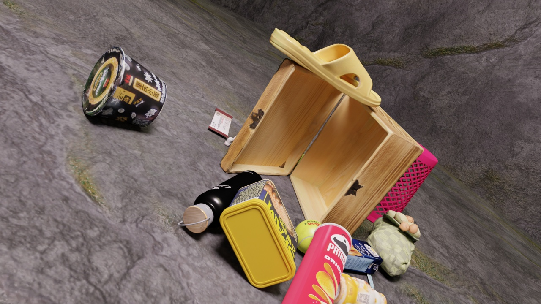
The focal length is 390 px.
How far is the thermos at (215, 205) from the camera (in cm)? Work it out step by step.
Opposite edges: (251, 170), (190, 232)
Actual size parallel to the image plane ≈ 15.0 cm
Size in pixels = √((251 − 190)² + (232 − 170)²) = 87 px
Distance from the camera = focal length × actual size ÷ size in pixels = 390 × 15.0 ÷ 87 = 67.2 cm
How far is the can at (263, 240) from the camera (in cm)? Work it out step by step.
Opposite edges: (241, 188), (285, 281)
Actual size parallel to the image plane ≈ 16.3 cm
Size in pixels = √((285 − 241)² + (281 − 188)²) = 103 px
Distance from the camera = focal length × actual size ÷ size in pixels = 390 × 16.3 ÷ 103 = 61.7 cm
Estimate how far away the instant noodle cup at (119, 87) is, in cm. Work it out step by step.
Opposite edges: (89, 73), (162, 109)
Actual size parallel to the image plane ≈ 15.5 cm
Size in pixels = √((162 − 89)² + (109 − 73)²) = 81 px
Distance from the camera = focal length × actual size ÷ size in pixels = 390 × 15.5 ÷ 81 = 74.6 cm
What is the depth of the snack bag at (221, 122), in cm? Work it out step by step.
Opposite edges: (225, 112), (217, 133)
Actual size parallel to the image plane ≈ 5.9 cm
Size in pixels = √((225 − 217)² + (133 − 112)²) = 22 px
Distance from the camera = focal length × actual size ÷ size in pixels = 390 × 5.9 ÷ 22 = 104.6 cm
